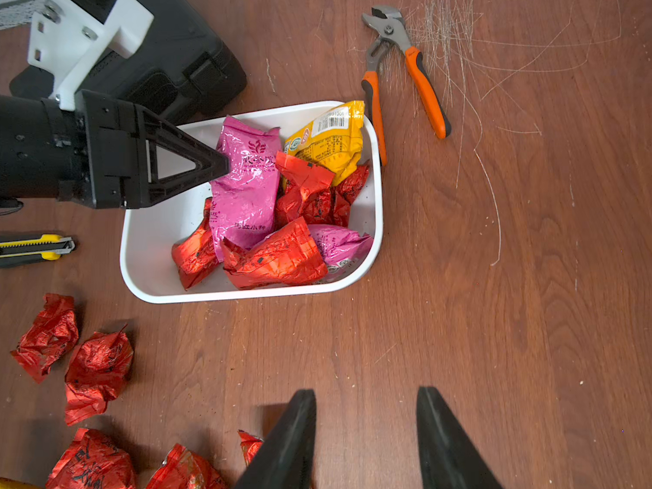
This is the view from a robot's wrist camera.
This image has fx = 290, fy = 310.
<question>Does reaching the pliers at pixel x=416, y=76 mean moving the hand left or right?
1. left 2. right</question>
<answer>2.</answer>
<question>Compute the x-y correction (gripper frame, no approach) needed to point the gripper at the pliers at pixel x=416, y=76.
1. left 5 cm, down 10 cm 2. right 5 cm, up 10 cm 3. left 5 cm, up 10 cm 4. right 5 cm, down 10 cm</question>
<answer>2.</answer>
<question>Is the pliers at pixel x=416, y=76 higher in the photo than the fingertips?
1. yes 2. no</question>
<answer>1.</answer>
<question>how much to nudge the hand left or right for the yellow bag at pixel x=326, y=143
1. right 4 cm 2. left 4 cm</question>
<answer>2.</answer>
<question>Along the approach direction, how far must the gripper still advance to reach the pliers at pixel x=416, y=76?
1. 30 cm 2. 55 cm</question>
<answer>1.</answer>
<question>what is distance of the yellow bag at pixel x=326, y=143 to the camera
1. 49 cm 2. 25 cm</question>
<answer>2.</answer>
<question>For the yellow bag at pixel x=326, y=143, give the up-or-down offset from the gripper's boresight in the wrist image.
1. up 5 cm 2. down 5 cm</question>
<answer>1.</answer>
